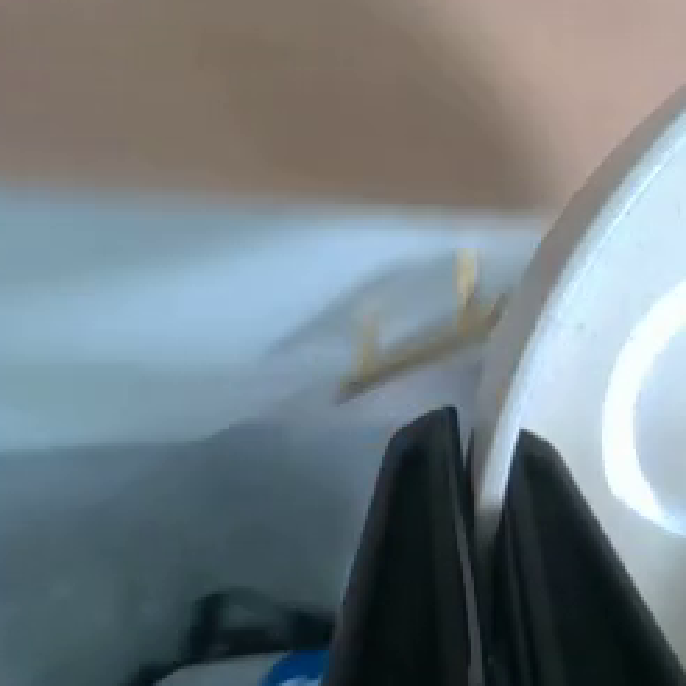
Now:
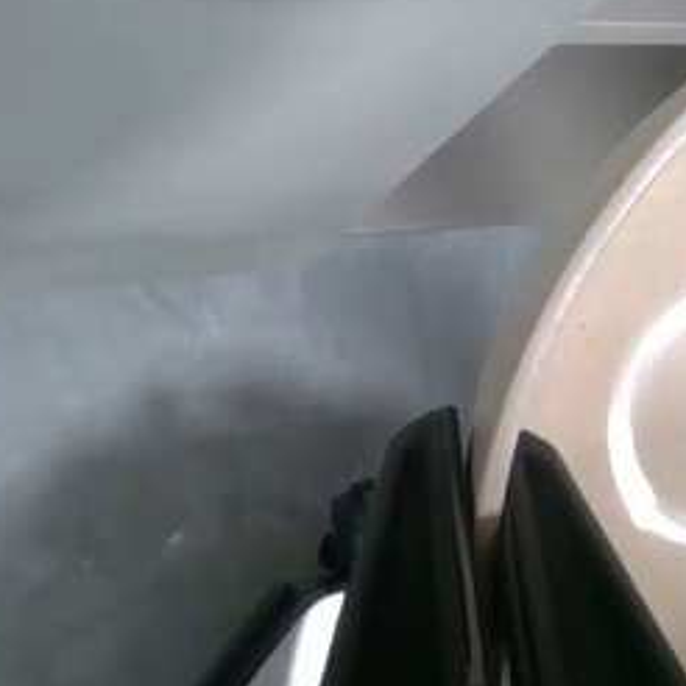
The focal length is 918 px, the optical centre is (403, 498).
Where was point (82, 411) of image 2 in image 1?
[16, 523]
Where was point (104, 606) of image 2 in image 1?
[16, 681]
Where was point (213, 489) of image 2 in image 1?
[116, 591]
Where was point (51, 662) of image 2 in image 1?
out of view
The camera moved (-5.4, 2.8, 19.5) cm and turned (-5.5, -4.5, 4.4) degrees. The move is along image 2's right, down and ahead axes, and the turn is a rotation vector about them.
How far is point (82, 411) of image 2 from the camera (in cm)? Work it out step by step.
Same point in image 1: (16, 523)
Lens distortion: small
With the camera's turn undone = (16, 523) rotated by (5.5, 4.5, -4.4) degrees = (98, 461)
Shift in y = 461 - 411 = 50 px
Pixels from centre = 461 - 498 = -37 px
Depth = (focal length * move down - pixels from centre * move ahead) / shift = (918 * 2.8 - (-37) * 19.5) / 50 = (2570.4 - (-721.5)) / 50 = 3291.9 / 50 = 65.8 cm
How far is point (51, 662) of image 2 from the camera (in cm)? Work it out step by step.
Same point in image 1: out of view, so can't triangulate
Depth by eye ~ 67.4 cm
